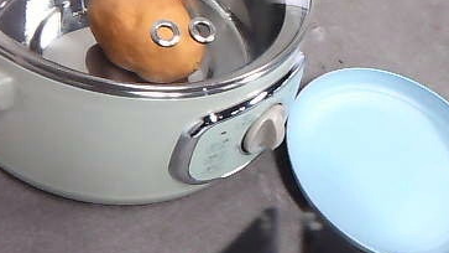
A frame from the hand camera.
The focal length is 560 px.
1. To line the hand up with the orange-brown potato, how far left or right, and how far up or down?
Left: 4.2 in / up: 0.4 in.
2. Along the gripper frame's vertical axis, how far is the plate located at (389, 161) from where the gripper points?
Down: 5.6 in.
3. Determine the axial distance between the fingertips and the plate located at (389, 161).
~13.2 in.
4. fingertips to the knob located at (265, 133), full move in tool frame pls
Left: 0.6 in / down: 2.8 in / forward: 8.9 in.
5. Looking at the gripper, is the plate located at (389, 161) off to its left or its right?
Right.
